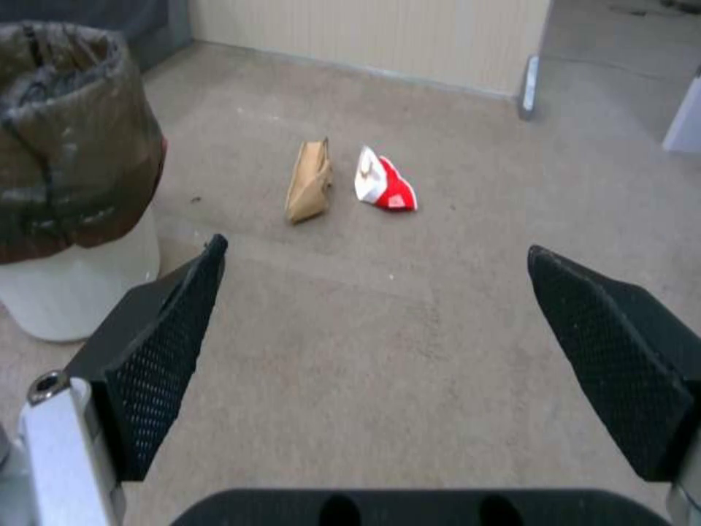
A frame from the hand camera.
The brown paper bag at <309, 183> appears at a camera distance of 687 millimeters.
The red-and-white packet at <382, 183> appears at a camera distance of 731 millimeters.
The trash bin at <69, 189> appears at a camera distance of 387 millimeters.
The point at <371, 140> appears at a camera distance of 949 millimeters.
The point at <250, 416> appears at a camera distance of 449 millimeters.
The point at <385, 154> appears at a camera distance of 905 millimeters.
